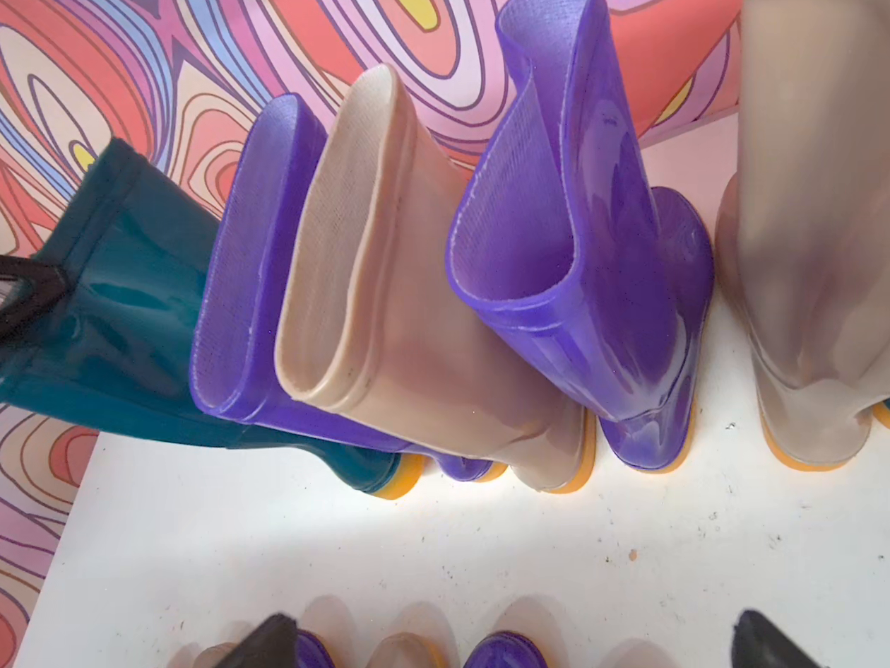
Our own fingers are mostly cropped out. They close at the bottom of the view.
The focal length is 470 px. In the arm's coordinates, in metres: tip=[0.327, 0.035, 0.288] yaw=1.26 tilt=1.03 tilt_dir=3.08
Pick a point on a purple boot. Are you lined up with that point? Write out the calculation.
Purple boot: pixel (579, 259)
Going straight down, the gripper lands at: (674, 658)
Error right in the picture ≈ 0.016 m, after correcting for the viewing angle (in raw pixels, the point is left of the landing spot)
Error up in the picture ≈ 0.089 m
Picture right, in the arm's axes = (cos(yaw), sin(yaw)) = (cos(1.26), sin(1.26)) = (0.306, 0.952)
Picture up, in the arm's axes = (-sin(yaw), cos(yaw)) = (-0.952, 0.306)
Move = error right × picture right + error up × picture up = 0.016 × (0.306, 0.952) + 0.089 × (-0.952, 0.306) = (-0.080, 0.042) m
New position = tip + move = (0.327, 0.035) + (-0.080, 0.042) = (0.247, 0.077) m
Length of the move = √((-0.080)² + 0.042²) = 0.090 m
Lined up (within 0.02 m)? 0.090 ≥ 0.02, so no
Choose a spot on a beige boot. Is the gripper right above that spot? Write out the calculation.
Beige boot: pixel (386, 353)
Going straight down, the gripper lands at: (674, 658)
Error right in the picture ≈ -0.067 m
Error up in the picture ≈ 0.092 m
Picture right, in the arm's axes = (cos(yaw), sin(yaw)) = (cos(1.26), sin(1.26)) = (0.306, 0.952)
Picture up, in the arm's axes = (-sin(yaw), cos(yaw)) = (-0.952, 0.306)
Move = error right × picture right + error up × picture up = -0.067 × (0.306, 0.952) + 0.092 × (-0.952, 0.306) = (-0.108, -0.036) m
New position = tip + move = (0.327, 0.035) + (-0.108, -0.036) = (0.219, -0.001) m
Length of the move = √((-0.108)² + (-0.036)²) = 0.114 m
Lined up (within 0.02 m)? 0.114 ≥ 0.02, so no
